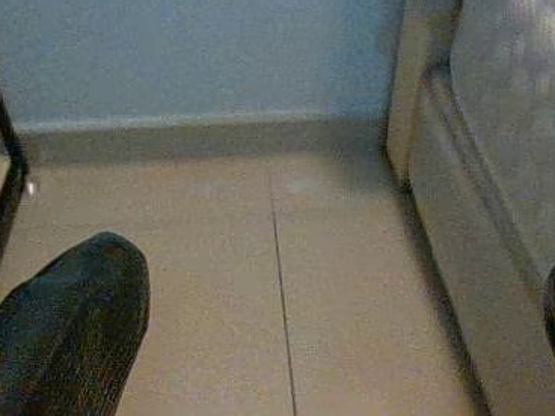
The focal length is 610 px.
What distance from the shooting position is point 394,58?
3.553 ft

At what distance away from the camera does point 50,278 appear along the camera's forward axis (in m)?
0.081

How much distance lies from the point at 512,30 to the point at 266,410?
56.7 cm

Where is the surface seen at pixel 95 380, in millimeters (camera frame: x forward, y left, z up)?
(78, 23, -22)

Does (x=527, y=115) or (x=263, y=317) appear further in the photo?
(x=263, y=317)

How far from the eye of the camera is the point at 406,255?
1.022 m

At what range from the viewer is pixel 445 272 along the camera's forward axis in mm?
907

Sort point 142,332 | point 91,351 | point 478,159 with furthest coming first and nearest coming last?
1. point 478,159
2. point 142,332
3. point 91,351

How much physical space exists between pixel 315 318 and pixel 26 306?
2.872 feet

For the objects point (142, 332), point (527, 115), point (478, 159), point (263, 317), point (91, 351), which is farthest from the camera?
point (263, 317)

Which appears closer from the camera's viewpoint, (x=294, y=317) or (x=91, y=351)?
(x=91, y=351)

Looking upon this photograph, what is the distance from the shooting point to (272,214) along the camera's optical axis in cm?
111.7

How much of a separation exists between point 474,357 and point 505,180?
0.873 feet

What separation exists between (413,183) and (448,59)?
22.8cm

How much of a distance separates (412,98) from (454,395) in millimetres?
472

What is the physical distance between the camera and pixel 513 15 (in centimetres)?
66.4

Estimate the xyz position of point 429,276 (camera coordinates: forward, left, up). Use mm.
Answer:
(984, -247, -112)

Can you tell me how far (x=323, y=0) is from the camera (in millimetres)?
1011

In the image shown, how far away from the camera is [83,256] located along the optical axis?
8.8 cm

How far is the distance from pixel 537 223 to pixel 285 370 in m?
0.418

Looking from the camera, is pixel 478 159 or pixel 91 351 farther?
pixel 478 159

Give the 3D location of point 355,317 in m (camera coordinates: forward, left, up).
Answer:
(0.930, -0.120, -0.168)

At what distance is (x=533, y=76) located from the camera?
620mm
